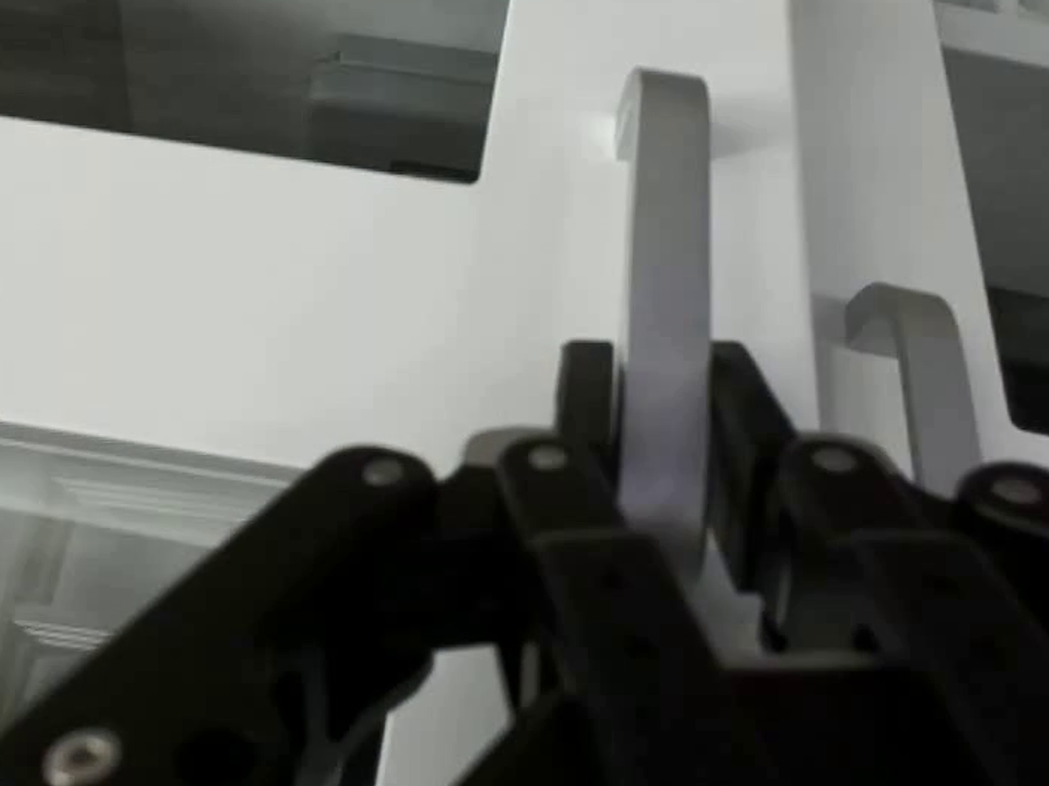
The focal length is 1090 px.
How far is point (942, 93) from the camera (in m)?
0.296
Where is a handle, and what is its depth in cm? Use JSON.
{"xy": [667, 214], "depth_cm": 17.1}
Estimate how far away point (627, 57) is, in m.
0.224
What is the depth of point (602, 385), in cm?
14.9
